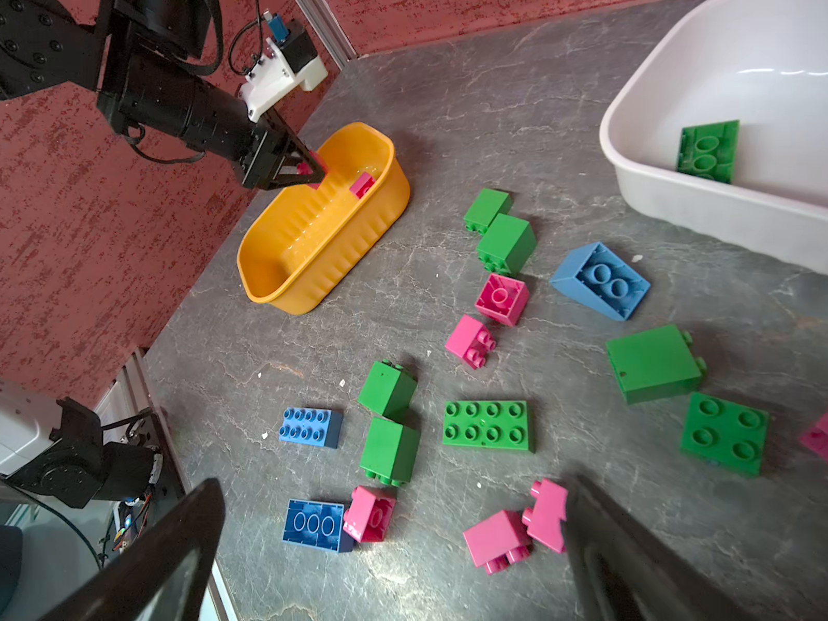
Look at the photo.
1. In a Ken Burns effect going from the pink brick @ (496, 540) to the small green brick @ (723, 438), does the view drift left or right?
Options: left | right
right
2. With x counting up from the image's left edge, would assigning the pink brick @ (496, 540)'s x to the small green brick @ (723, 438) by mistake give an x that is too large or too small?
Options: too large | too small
too small
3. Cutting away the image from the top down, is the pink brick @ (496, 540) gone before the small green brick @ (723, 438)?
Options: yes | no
no
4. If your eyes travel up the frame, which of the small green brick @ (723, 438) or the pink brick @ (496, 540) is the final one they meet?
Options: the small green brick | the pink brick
the small green brick
